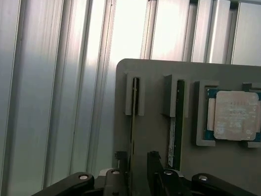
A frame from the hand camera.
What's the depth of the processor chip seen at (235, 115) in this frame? 169 mm.
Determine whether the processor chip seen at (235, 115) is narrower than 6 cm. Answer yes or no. Yes.
